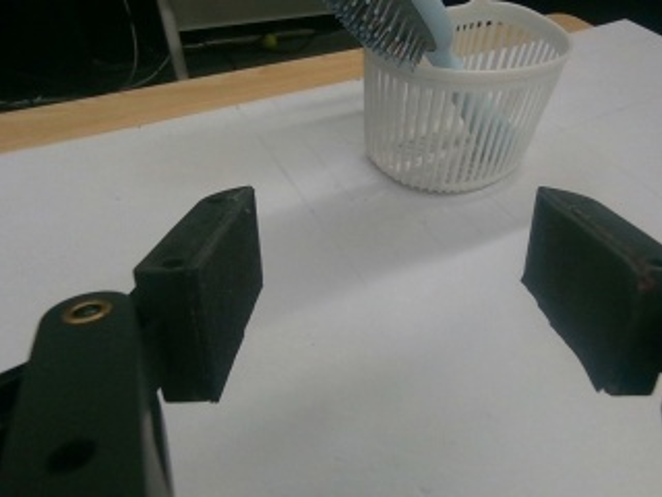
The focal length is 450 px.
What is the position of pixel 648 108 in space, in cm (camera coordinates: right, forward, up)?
(30.7, 40.4, 13.5)

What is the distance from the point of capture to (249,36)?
6.462 ft

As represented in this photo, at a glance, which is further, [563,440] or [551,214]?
[563,440]

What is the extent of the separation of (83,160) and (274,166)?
5.31 inches

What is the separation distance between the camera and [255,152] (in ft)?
1.133

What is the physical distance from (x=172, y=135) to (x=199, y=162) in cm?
4.4

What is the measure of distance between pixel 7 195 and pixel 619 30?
66.2 cm

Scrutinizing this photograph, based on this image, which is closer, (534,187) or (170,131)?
(534,187)

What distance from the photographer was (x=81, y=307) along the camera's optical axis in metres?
0.076

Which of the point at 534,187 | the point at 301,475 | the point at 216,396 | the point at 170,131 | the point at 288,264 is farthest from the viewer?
the point at 170,131

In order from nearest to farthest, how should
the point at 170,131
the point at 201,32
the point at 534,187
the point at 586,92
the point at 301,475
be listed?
the point at 301,475 → the point at 534,187 → the point at 170,131 → the point at 586,92 → the point at 201,32

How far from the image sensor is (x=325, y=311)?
0.245 metres

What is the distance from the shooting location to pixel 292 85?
0.453 metres

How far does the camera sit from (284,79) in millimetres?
463

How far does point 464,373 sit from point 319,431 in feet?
0.251

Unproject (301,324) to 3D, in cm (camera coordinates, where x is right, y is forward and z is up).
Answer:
(-1.5, 24.0, -4.0)

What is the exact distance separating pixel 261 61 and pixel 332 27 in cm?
40.3

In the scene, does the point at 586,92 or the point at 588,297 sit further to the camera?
the point at 586,92

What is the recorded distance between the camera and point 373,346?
23.0 centimetres

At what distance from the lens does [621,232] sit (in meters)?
0.082

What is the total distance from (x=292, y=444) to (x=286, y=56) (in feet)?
6.327

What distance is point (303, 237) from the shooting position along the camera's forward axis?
284 mm

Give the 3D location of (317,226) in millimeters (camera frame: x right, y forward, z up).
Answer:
(-8, 290, 14)
